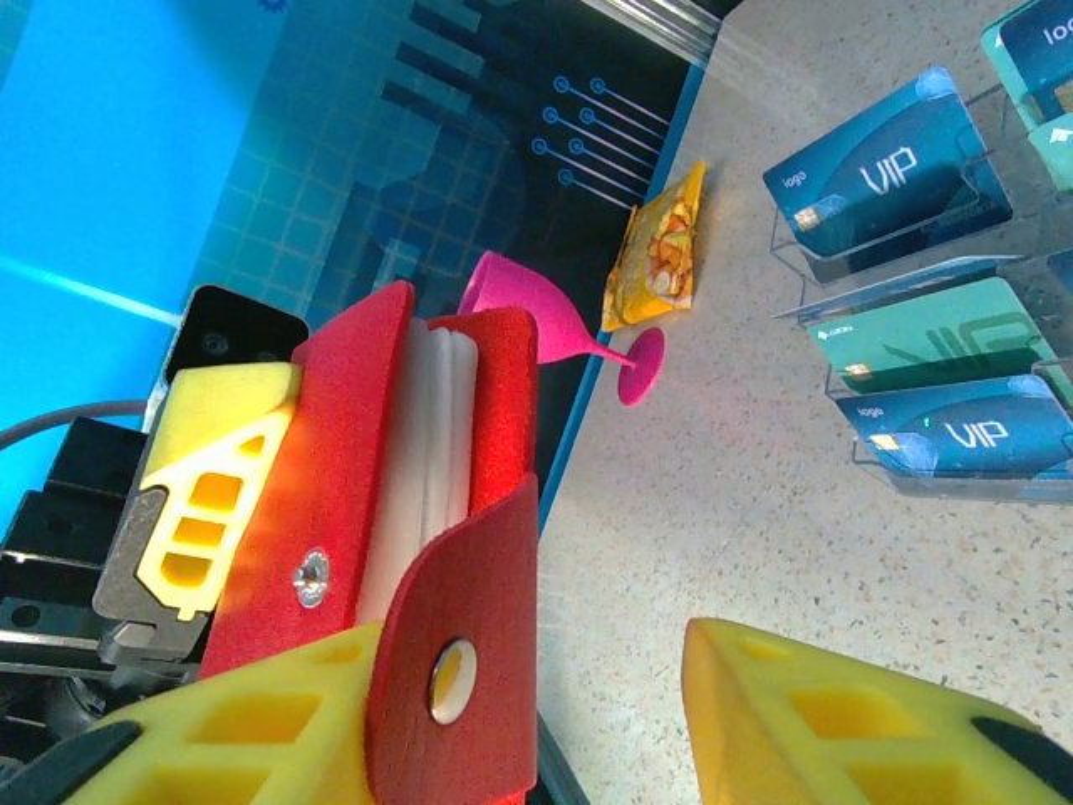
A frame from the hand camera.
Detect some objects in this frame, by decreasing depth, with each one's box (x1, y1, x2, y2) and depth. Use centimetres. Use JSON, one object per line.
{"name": "yellow snack packet", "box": [602, 163, 706, 332], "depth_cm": 57.8}
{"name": "pink plastic goblet", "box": [458, 252, 666, 406], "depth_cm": 52.2}
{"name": "blue VIP card", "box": [765, 67, 1013, 283], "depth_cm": 22.6}
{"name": "blue VIP card", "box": [837, 374, 1073, 480], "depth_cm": 22.3}
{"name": "green card", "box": [810, 277, 1056, 392], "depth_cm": 21.9}
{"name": "blue VIP card", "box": [775, 255, 1019, 324], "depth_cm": 20.6}

